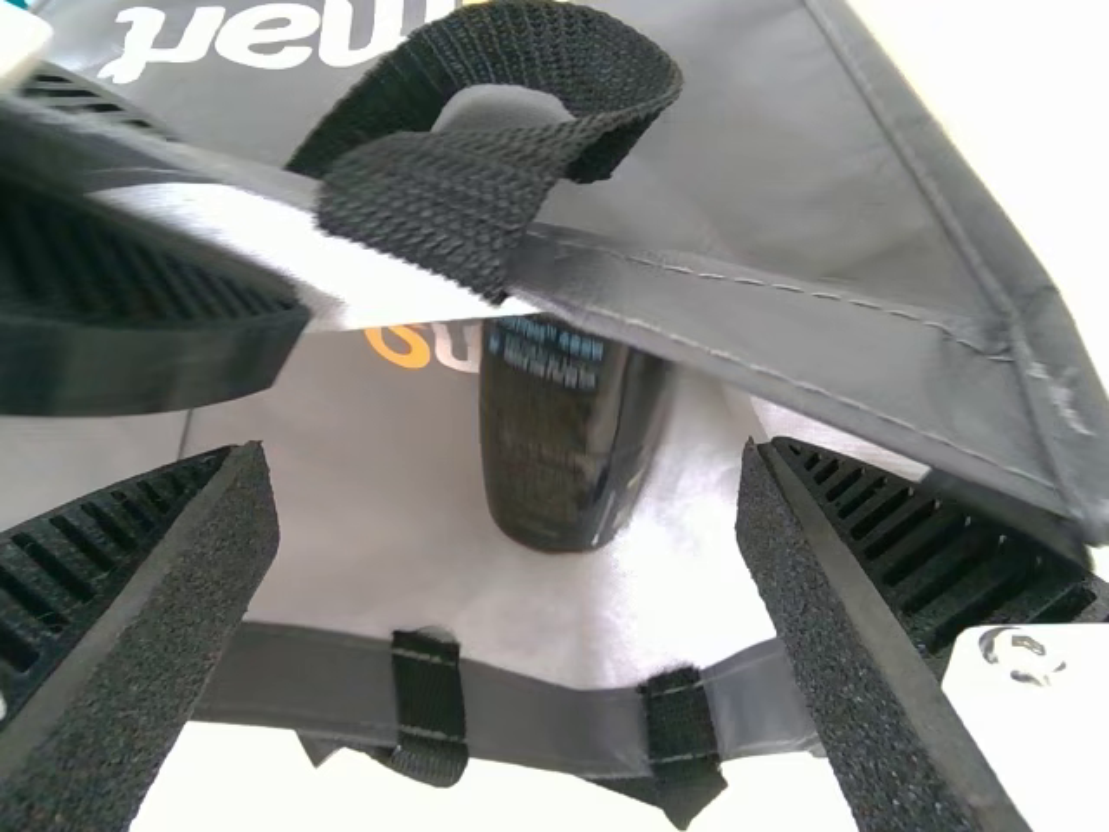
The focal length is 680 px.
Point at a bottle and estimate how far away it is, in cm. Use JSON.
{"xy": [576, 403], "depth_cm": 22.3}
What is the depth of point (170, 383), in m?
0.121
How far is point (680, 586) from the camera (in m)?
0.277
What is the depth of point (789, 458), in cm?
10.5
